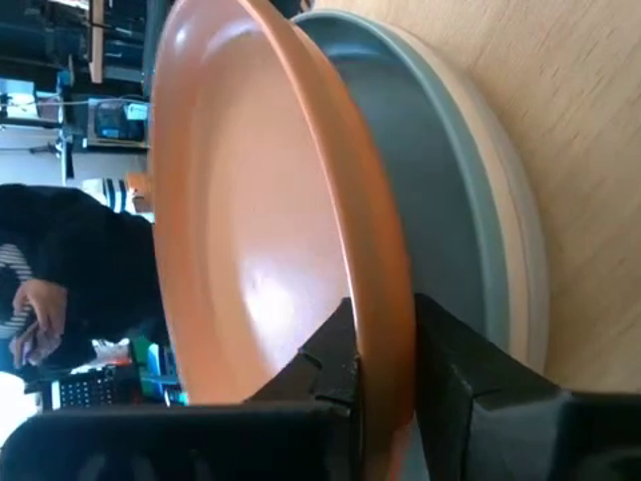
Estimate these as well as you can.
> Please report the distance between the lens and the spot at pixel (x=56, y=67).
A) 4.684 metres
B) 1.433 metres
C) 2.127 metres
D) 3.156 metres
D) 3.156 metres
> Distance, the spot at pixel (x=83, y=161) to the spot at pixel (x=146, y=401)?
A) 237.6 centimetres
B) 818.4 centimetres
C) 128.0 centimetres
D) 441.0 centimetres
A) 237.6 centimetres
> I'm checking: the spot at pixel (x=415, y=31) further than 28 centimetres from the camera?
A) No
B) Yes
A) No
